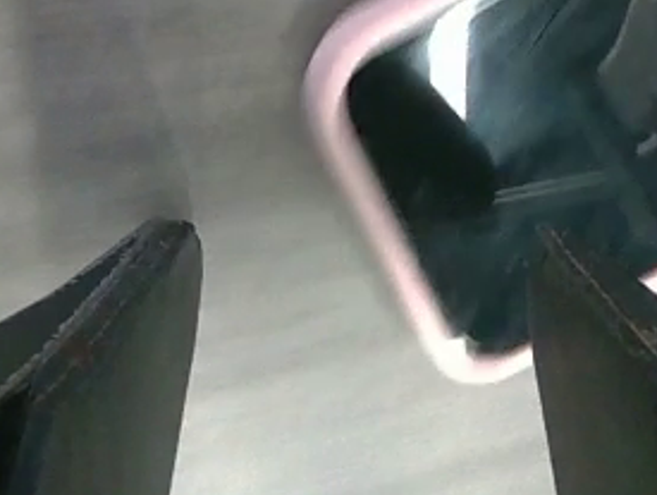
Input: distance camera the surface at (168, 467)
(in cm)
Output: 13.2 centimetres
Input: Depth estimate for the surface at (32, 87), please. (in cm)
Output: 14.0 centimetres
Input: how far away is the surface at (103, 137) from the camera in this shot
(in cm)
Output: 14.7 centimetres
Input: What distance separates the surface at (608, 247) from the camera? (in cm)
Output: 17.0 centimetres
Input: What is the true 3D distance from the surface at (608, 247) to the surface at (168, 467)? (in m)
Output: 0.086 metres
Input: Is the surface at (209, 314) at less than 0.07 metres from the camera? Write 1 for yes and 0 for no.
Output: 0
